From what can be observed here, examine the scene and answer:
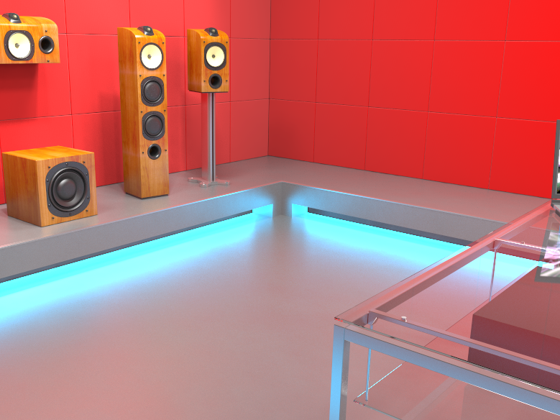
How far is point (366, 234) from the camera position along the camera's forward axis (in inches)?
167

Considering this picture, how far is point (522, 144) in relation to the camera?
4.32m

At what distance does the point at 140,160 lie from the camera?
393 centimetres

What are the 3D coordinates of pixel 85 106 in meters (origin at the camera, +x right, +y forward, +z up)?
(-1.27, 4.14, 0.67)

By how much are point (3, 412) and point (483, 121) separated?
3556 millimetres

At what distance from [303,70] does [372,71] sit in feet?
2.12

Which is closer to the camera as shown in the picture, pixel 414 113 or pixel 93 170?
pixel 93 170

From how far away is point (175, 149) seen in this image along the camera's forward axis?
4.83m

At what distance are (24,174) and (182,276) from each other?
100 centimetres

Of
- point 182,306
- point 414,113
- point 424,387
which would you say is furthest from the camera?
point 414,113

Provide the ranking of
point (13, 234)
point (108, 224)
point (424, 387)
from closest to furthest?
point (424, 387) < point (13, 234) < point (108, 224)

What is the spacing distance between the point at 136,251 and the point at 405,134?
7.35 ft

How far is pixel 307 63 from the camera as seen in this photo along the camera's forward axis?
528cm

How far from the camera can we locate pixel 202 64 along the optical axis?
4194 mm

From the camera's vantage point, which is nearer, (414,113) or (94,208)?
(94,208)

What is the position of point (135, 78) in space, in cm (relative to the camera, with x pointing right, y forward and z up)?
(-87, 382, 79)

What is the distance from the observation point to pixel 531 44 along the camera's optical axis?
4.18 metres

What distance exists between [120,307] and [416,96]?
9.19 feet

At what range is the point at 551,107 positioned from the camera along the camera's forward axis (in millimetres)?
4166

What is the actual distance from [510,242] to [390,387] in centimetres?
61

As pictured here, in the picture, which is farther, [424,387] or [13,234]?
[13,234]

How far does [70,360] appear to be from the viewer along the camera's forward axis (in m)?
2.45

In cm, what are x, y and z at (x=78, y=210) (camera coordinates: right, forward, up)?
(-112, 351, 0)
